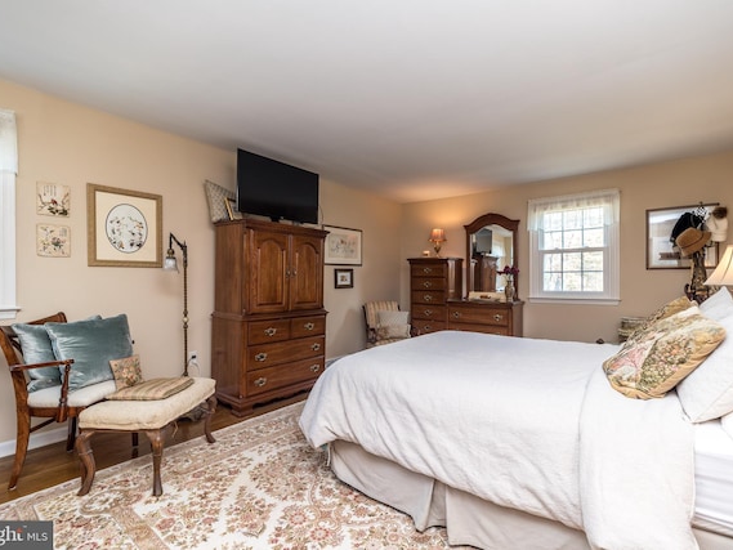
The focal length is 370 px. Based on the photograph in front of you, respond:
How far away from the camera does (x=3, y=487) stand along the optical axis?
2124 mm

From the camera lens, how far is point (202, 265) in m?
3.53

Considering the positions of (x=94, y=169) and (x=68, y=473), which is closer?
(x=68, y=473)

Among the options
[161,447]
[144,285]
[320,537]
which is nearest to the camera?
[320,537]

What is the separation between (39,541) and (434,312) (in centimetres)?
414

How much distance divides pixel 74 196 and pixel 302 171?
1.95 metres

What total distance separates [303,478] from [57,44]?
2752 mm

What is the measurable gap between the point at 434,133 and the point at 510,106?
2.24 feet

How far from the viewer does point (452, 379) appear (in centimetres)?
175

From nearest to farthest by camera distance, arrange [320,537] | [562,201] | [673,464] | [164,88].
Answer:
[673,464] < [320,537] < [164,88] < [562,201]

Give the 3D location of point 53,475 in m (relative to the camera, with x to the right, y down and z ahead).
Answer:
(-1.84, 1.18, 2.24)

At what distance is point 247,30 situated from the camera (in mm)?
1891

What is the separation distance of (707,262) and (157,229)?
17.0 ft

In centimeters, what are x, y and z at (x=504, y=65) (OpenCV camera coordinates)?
(80, -121, 212)

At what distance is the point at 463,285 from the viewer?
17.1 feet

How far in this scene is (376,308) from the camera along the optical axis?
5.10 m

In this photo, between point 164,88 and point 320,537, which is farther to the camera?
point 164,88

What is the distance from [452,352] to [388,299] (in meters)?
3.32

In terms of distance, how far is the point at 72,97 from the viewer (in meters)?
2.67

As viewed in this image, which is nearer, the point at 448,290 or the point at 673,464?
the point at 673,464

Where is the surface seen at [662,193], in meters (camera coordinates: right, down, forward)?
(3.10, -0.85, 3.82)

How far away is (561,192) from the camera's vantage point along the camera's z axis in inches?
175

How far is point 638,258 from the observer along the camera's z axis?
394 centimetres
